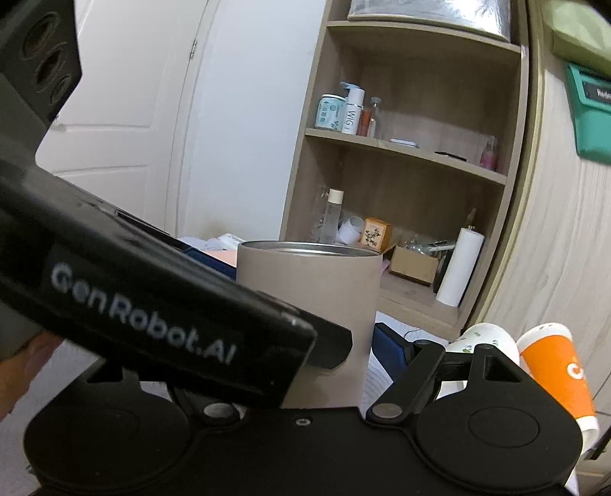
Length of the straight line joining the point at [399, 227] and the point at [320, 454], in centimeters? approximately 82.3 cm
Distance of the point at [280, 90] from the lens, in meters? approximately 0.979 m
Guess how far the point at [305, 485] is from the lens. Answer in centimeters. approximately 3.7 cm
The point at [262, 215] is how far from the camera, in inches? approximately 45.9 in
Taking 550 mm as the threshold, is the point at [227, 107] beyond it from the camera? yes
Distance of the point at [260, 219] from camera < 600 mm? no
